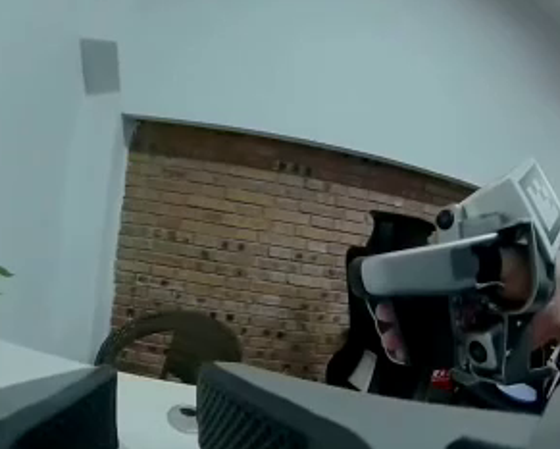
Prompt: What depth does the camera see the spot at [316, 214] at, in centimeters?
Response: 150.6 centimeters.

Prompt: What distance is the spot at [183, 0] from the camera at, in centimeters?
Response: 105.7 centimeters.

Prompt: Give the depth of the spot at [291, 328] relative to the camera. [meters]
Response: 1.515 meters.

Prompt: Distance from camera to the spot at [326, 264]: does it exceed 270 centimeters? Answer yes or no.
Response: No.

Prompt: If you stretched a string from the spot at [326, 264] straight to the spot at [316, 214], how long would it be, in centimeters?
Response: 25.7 centimeters.

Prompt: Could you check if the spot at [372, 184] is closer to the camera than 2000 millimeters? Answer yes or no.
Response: Yes.

